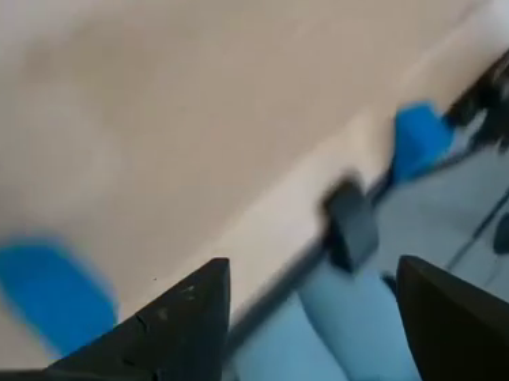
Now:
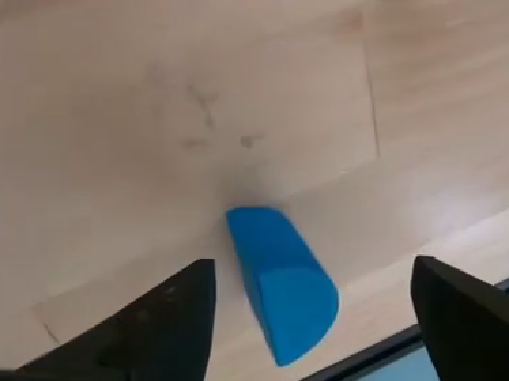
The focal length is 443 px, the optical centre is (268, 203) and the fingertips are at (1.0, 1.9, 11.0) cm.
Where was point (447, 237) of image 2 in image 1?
[235, 220]
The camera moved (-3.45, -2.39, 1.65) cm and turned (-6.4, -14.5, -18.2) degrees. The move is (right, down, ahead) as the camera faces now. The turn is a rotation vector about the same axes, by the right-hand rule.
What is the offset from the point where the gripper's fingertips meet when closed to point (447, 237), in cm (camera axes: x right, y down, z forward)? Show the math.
Match in image 1: (235, 220)
Lens distortion: small
Without the rotation = (235, 220) rotated by (6.4, 14.5, 18.2) degrees = (350, 178)
Disparity in x = 350 − 447 = -97 px
Pixels from centre = 350 − 268 = 82 px
Depth = (focal length × move right − pixels from centre × move ahead) ÷ disparity = (443 × (-3.45) − 82 × 1.65) ÷ (-97) = (-1528.35 − 135.3) ÷ (-97) = -1663.65 ÷ (-97) = 17.2 cm
Right of the camera = (x − centre x) × depth ÷ focal length = (447 − 268) × 17.2 ÷ 443 = 6.9 cm
Down from the camera = (y − centre y) × depth ÷ focal length = (237 − 203) × 17.2 ÷ 443 = 1.3 cm
Offset = (right, down, depth) − fingertips = (6.9, 1.3, 17.2) − (1.0, 1.9, 11.0) = (5.9, -0.6, 6.2) cm
Would the fingertips close on that exact spot? no
